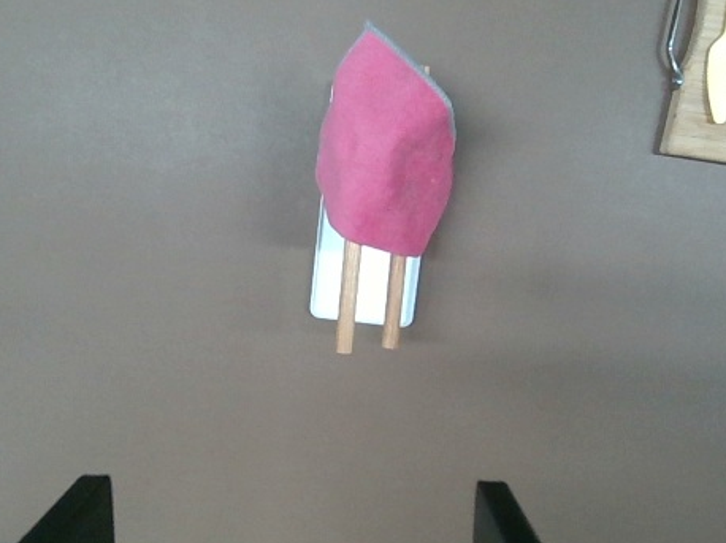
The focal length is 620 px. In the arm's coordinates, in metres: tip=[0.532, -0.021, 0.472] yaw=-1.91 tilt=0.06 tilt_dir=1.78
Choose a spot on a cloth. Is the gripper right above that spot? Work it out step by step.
Cloth: at (387, 136)
Spot straight below the gripper: (345, 305)
Gap right in the picture ≈ 0.035 m
Gap up in the picture ≈ 0.134 m
Picture right, in the arm's axes = (cos(yaw), sin(yaw)) = (cos(-1.91), sin(-1.91)) = (-0.333, -0.943)
Picture up, in the arm's axes = (-sin(yaw), cos(yaw)) = (0.943, -0.333)
Move = gap right * picture right + gap up * picture up = 0.035 * (-0.333, -0.943) + 0.134 * (0.943, -0.333) = (0.115, -0.078) m
New position = tip + move = (0.532, -0.021) + (0.115, -0.078) = (0.647, -0.099) m
Distance to move = sqrt(0.115^2 + (-0.078)^2) = 0.139 m
Lined up (within 0.02 m)? 0.139 >= 0.02, so no
